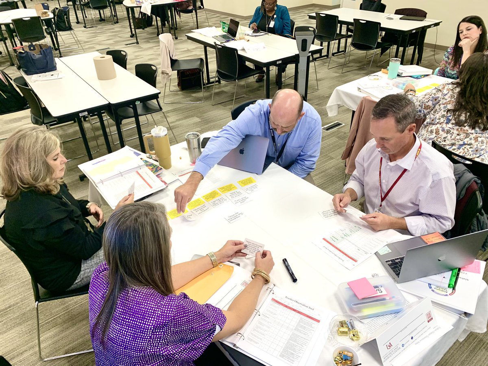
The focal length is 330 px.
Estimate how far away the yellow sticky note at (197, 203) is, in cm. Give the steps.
Opposite edges: (187, 207), (203, 200)
Real size across the view ≈ 9.6 cm
Size in the image = √((203 - 187)² + (207 - 200)²) = 17 px
Depth = focal length · real size / size in the image = 330 · 9.6 / 17 = 186.4 cm
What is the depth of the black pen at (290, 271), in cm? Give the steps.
Opposite edges: (283, 258), (296, 282)
Real size across the view ≈ 11.3 cm
Size in the image = √((296 - 283)² + (282 - 258)²) = 27 px
Depth = focal length · real size / size in the image = 330 · 11.3 / 27 = 138.1 cm
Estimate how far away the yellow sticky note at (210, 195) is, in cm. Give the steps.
Opposite edges: (204, 200), (219, 192)
Real size across the view ≈ 9.5 cm
Size in the image = √((219 - 204)² + (200 - 192)²) = 17 px
Depth = focal length · real size / size in the image = 330 · 9.5 / 17 = 184.4 cm
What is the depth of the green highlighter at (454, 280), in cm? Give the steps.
Opposite edges: (458, 267), (452, 289)
Real size across the view ≈ 9.0 cm
Size in the image = √((458 - 452)² + (289 - 267)²) = 23 px
Depth = focal length · real size / size in the image = 330 · 9.0 / 23 = 129.1 cm
